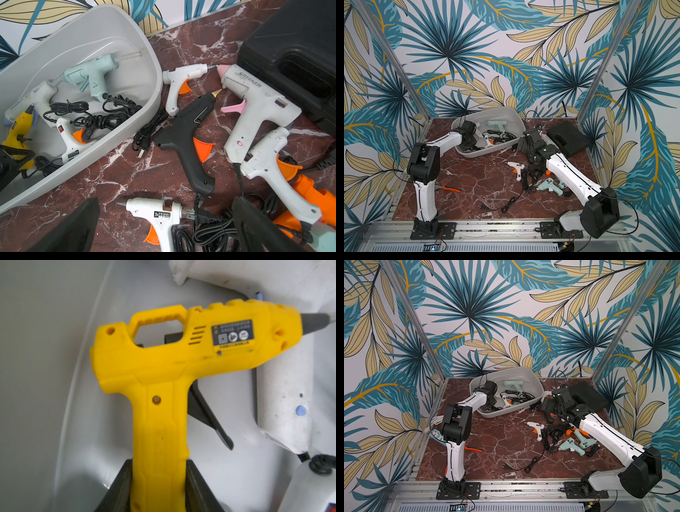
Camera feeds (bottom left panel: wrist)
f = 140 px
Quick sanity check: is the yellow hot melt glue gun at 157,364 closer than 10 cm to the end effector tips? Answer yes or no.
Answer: yes
